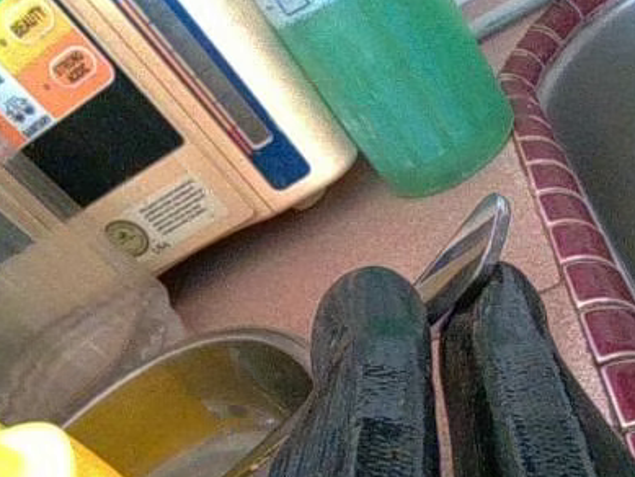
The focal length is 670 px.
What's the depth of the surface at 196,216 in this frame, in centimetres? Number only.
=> 27.3
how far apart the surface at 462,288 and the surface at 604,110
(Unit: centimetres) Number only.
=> 23.8
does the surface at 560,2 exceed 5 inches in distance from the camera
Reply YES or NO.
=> YES
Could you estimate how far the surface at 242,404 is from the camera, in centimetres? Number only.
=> 20.4
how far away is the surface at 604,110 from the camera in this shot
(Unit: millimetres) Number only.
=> 293
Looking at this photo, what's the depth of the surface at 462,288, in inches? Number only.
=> 3.7
